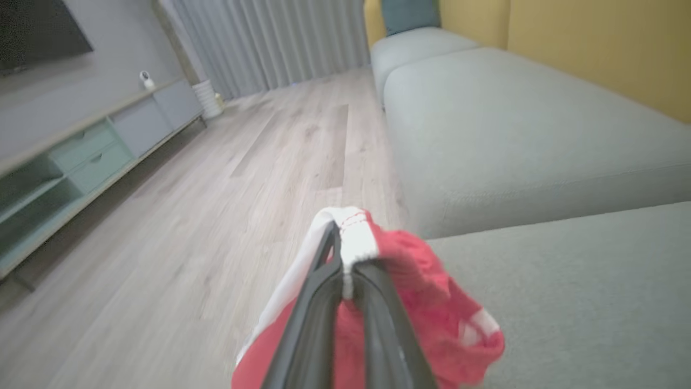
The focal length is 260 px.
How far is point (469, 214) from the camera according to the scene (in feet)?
1.619

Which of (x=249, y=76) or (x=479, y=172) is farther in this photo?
(x=249, y=76)

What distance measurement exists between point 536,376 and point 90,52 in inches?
117.38

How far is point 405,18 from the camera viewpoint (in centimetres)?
213.1

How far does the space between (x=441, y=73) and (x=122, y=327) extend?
1466 millimetres

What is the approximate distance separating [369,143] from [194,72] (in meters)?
2.439

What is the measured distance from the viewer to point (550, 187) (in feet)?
1.511

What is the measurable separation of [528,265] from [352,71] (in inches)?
130.81

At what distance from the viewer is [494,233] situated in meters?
0.380

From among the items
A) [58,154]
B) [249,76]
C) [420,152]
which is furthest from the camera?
[249,76]

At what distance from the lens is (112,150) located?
1655 mm

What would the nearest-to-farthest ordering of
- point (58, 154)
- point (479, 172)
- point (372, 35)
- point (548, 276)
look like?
1. point (548, 276)
2. point (479, 172)
3. point (58, 154)
4. point (372, 35)

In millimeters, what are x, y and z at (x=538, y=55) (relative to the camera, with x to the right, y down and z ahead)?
(758, -590, 1002)

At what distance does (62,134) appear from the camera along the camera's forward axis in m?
1.382

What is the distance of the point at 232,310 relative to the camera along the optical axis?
0.828 metres

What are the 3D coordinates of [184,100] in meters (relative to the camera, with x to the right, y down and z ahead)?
(-1.478, -0.965, 2.379)

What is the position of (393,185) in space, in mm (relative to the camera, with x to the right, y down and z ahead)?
(207, -88, 1144)

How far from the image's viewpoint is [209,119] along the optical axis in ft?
9.635

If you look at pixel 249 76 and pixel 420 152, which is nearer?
pixel 420 152

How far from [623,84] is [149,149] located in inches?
100.51

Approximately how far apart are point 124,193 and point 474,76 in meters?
2.241

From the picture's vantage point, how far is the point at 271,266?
36.81 inches

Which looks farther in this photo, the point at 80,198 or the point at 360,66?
the point at 360,66
